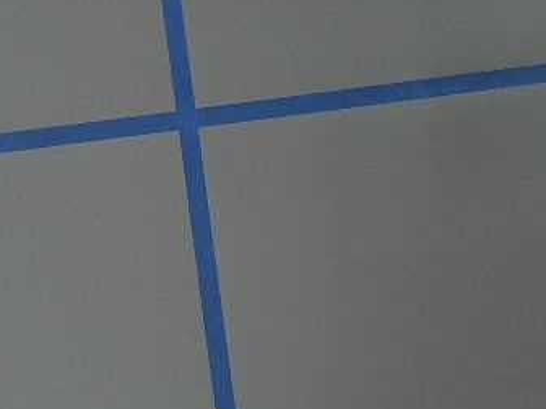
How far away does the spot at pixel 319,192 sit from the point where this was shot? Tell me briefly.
The depth is 39.1 cm.
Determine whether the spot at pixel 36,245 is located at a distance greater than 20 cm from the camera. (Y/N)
Y
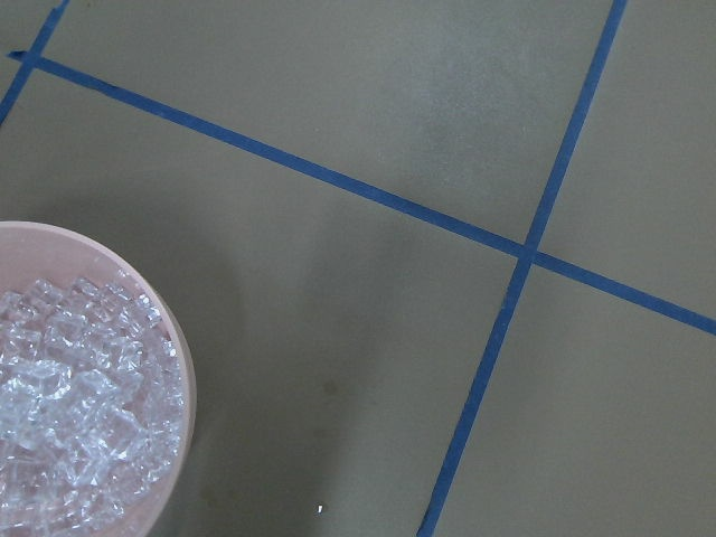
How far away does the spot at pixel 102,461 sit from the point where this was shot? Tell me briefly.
The depth is 31.2 cm.
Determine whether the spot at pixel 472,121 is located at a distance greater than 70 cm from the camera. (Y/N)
N
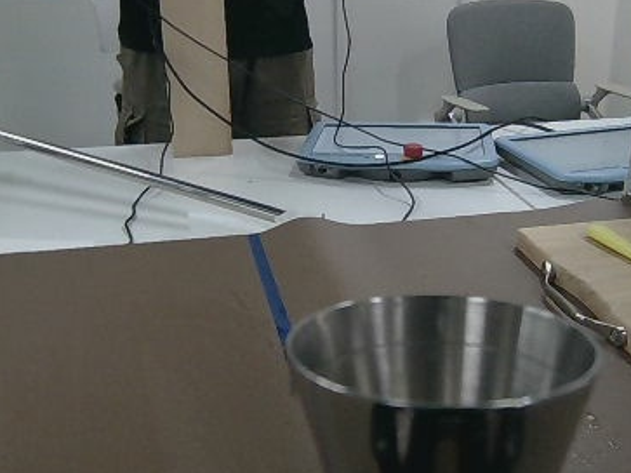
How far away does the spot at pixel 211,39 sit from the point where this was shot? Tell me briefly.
The depth is 123.8 cm.
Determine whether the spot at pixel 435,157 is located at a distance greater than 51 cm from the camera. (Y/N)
Y
